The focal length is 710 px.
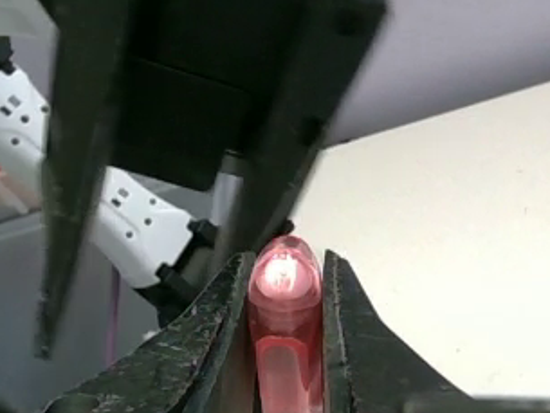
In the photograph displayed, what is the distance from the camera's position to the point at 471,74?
2.679 ft

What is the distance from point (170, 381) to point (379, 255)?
0.63 m

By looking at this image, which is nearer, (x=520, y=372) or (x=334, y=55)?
(x=334, y=55)

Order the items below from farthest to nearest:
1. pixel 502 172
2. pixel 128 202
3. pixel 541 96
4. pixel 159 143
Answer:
pixel 541 96 > pixel 502 172 > pixel 128 202 > pixel 159 143

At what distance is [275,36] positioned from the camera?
211 millimetres

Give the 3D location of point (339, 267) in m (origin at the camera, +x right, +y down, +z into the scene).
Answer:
(0.012, 0.011, 0.133)

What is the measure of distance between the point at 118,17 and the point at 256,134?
6.4 cm

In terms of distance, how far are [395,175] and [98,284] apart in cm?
36.4

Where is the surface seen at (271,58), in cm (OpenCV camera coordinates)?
(-0.1, -4.5, 21.6)

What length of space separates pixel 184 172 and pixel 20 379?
2.022 feet

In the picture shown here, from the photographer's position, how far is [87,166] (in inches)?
7.76

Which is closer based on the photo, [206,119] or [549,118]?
[206,119]

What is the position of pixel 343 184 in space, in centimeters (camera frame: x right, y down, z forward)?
(7.7, -2.5, 79.5)

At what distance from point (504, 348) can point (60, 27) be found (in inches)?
19.28

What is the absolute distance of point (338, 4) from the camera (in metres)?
0.19

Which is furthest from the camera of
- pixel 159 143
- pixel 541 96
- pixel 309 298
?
pixel 541 96

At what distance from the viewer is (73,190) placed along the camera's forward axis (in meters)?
0.20

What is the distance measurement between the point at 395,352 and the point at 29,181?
0.50m

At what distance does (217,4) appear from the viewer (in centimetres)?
20.5

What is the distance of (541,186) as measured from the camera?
67.8cm

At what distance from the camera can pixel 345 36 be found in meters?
0.20

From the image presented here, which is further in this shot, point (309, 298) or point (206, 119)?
point (206, 119)

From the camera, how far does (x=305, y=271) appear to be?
121 millimetres
